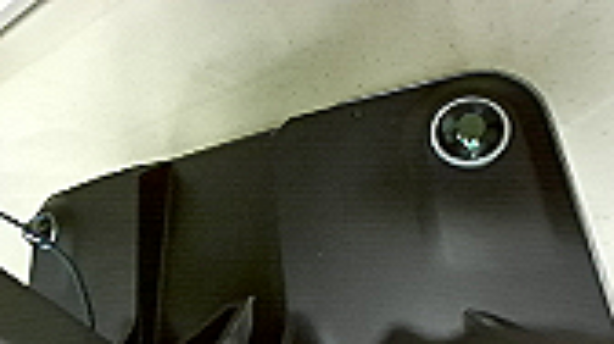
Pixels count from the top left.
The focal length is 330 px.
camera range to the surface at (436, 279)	24.6cm
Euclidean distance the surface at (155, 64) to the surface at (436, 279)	77.5cm
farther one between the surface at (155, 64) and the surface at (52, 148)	the surface at (52, 148)
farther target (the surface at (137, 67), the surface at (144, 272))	the surface at (137, 67)
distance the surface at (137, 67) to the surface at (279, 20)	39.1cm
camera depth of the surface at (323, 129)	30.3cm
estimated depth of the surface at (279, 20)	65.2cm
